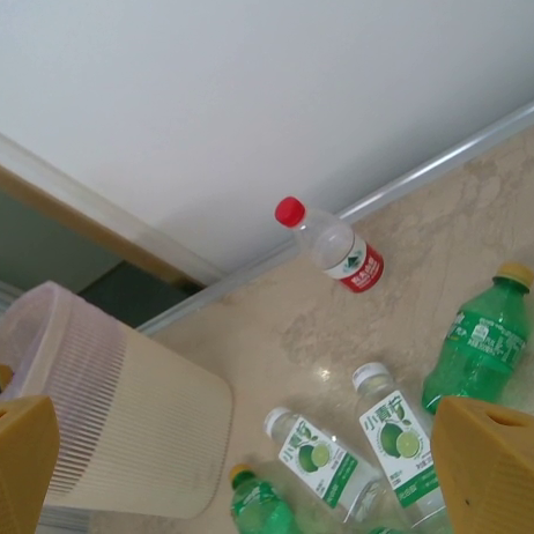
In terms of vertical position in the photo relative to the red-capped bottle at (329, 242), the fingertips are further down.
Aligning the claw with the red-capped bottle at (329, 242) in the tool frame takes 9.6 centimeters to the right and 15.1 centimeters down.
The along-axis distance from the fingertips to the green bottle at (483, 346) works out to 24.7 centimeters.
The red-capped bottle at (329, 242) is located 44.3 centimeters from the end effector's fingertips.
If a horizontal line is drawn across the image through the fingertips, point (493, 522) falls below it.
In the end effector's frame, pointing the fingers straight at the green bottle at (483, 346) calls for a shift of 20.6 centimeters to the right and 17.4 centimeters down.
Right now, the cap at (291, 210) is 41.1 centimeters from the gripper tips.
